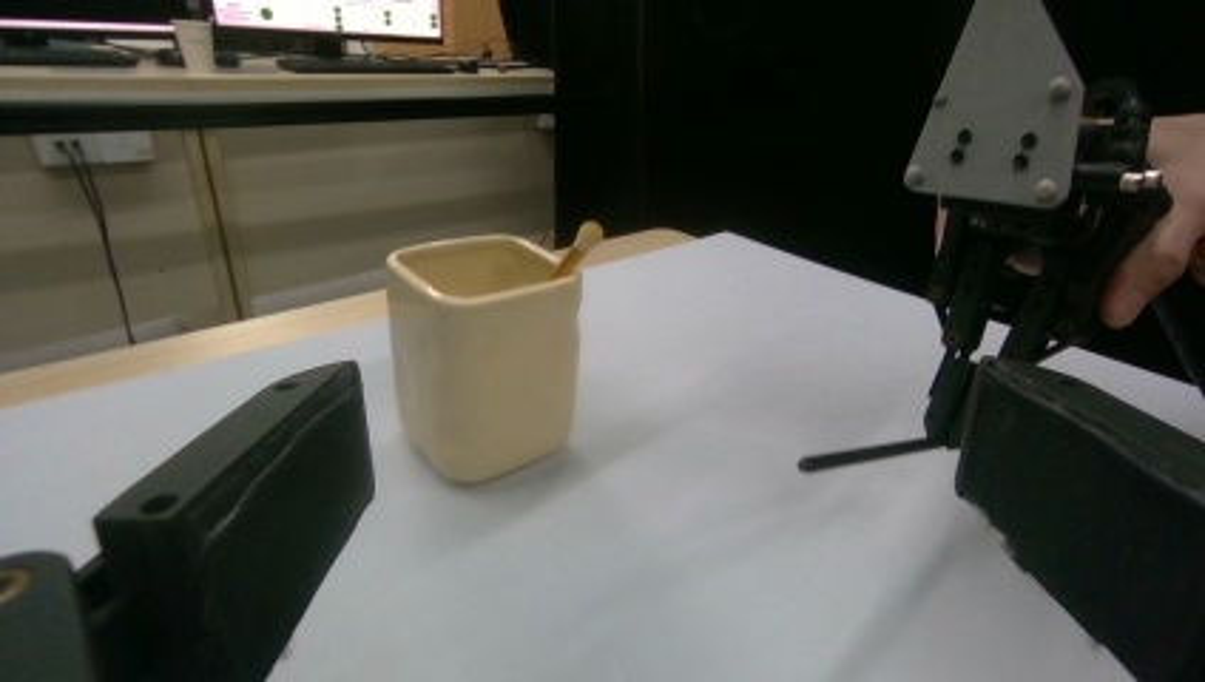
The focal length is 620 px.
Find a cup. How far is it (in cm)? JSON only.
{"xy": [484, 319], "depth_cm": 27.9}
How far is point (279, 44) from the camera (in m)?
1.586
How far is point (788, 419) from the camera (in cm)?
40.8
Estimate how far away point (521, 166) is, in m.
1.856
